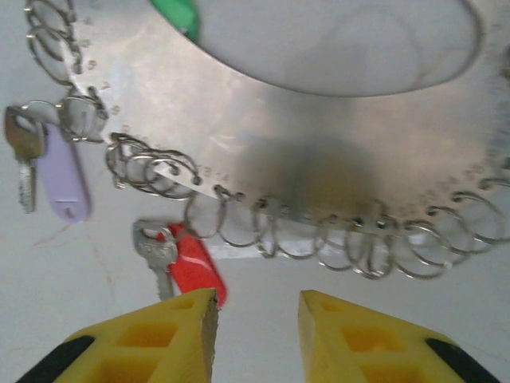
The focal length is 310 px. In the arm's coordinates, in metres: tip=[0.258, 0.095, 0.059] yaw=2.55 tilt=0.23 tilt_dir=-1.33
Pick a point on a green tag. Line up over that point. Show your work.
Green tag: pixel (185, 20)
Spot straight below the gripper: (275, 237)
Gap right in the picture ≈ -0.035 m
Gap up in the picture ≈ 0.086 m
Picture right, in the arm's axes = (cos(yaw), sin(yaw)) = (cos(2.55), sin(2.55)) = (-0.830, 0.558)
Picture up, in the arm's axes = (-sin(yaw), cos(yaw)) = (-0.558, -0.830)
Move = gap right × picture right + gap up × picture up = -0.035 × (-0.830, 0.558) + 0.086 × (-0.558, -0.830) = (-0.019, -0.091) m
Target = tip + move = (0.258, 0.095) + (-0.019, -0.091) = (0.239, 0.004) m
Length of the move = √((-0.019)² + (-0.091)²) = 0.093 m
Lined up already (within 0.02 m)? 0.093 ≥ 0.02, so no
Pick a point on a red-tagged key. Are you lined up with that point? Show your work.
Red-tagged key: pixel (194, 271)
Spot straight below the gripper: (275, 237)
Gap right in the picture ≈ -0.039 m
Gap up in the picture ≈ -0.021 m
Picture right, in the arm's axes = (cos(yaw), sin(yaw)) = (cos(2.55), sin(2.55)) = (-0.830, 0.558)
Picture up, in the arm's axes = (-sin(yaw), cos(yaw)) = (-0.558, -0.830)
Move = gap right × picture right + gap up × picture up = -0.039 × (-0.830, 0.558) + (-0.021) × (-0.558, -0.830) = (0.044, -0.004) m
Target = tip + move = (0.258, 0.095) + (0.044, -0.004) = (0.302, 0.091) m
Length of the move = √(0.044² + (-0.004)²) = 0.044 m
Lined up (within 0.02 m)? 0.044 ≥ 0.02, so no
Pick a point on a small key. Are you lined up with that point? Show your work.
Small key: pixel (27, 143)
Spot straight below the gripper: (275, 237)
Gap right in the picture ≈ -0.117 m
Gap up in the picture ≈ 0.038 m
Picture right, in the arm's axes = (cos(yaw), sin(yaw)) = (cos(2.55), sin(2.55)) = (-0.830, 0.558)
Picture up, in the arm's axes = (-sin(yaw), cos(yaw)) = (-0.558, -0.830)
Move = gap right × picture right + gap up × picture up = -0.117 × (-0.830, 0.558) + 0.038 × (-0.558, -0.830) = (0.076, -0.097) m
Target = tip + move = (0.258, 0.095) + (0.076, -0.097) = (0.334, -0.002) m
Length of the move = √(0.076² + (-0.097)²) = 0.123 m
Lined up (within 0.02 m)? 0.123 ≥ 0.02, so no
